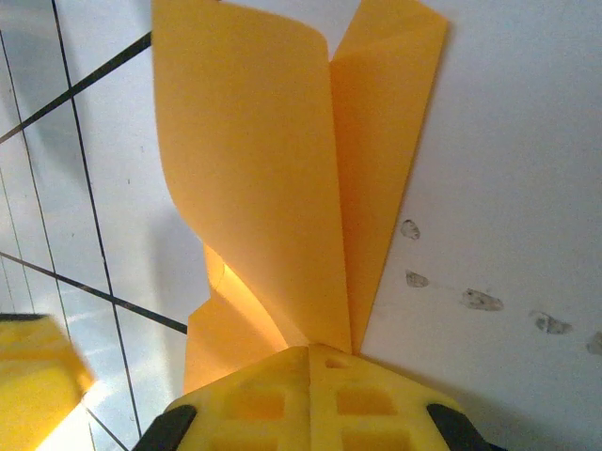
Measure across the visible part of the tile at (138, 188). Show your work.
Actual size ≈ 9.5 cm
Opposite edges: (112, 72), (168, 316)
Size in the image = √((168 − 112)² + (316 − 72)²) = 250 px
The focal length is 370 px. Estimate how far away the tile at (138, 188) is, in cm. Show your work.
Depth = focal length × actual size / size in the image = 370 × 9.5 / 250 = 14.1 cm
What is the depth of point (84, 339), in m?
0.237
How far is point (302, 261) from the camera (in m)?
0.075
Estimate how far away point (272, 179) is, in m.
0.067
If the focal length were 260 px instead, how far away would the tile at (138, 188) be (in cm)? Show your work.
Depth = focal length × actual size / size in the image = 260 × 9.5 / 250 = 9.9 cm
